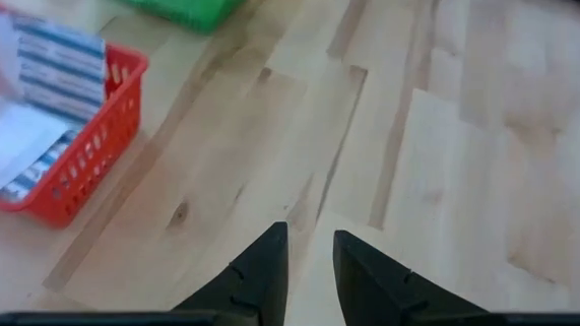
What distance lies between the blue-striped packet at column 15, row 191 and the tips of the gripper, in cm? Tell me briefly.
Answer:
roughly 17.7 cm
